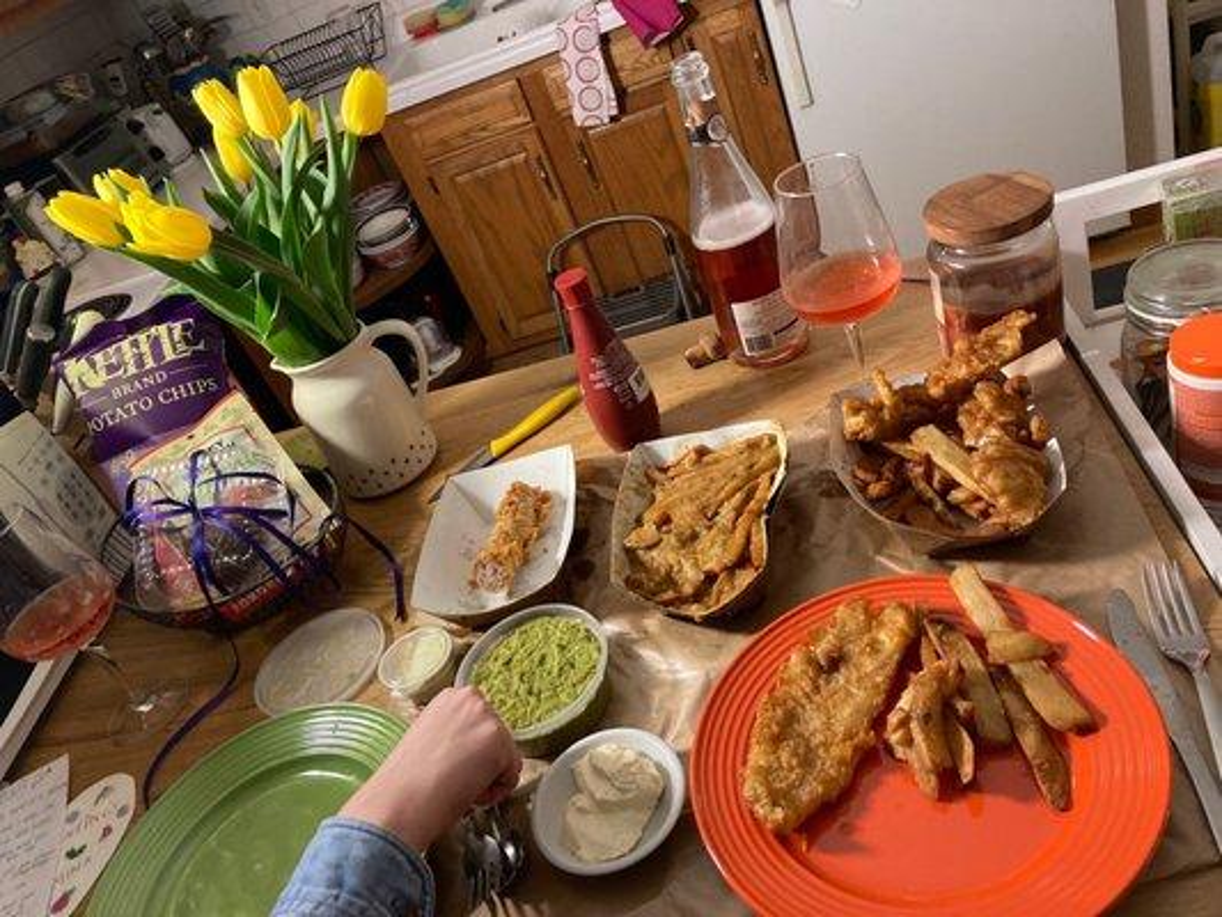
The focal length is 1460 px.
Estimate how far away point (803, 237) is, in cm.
109.8
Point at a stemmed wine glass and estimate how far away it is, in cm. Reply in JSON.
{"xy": [835, 246], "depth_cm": 111.7}
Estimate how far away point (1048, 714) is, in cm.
85.5
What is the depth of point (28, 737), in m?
1.153
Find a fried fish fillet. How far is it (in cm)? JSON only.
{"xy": [824, 714], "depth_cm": 90.1}
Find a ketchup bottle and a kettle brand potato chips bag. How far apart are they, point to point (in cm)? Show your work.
Ketchup bottle: at (606, 370), depth: about 114.3 cm
Kettle brand potato chips bag: at (173, 402), depth: about 119.3 cm
Gap in the image plane: about 35.5 cm
Depth gap = 119.3 - 114.3 = 5.0 cm
Total distance = sqrt(gap in the image plane^2 + depth gap^2) = sqrt(35.5^2 + 5.0^2) = 35.9 cm
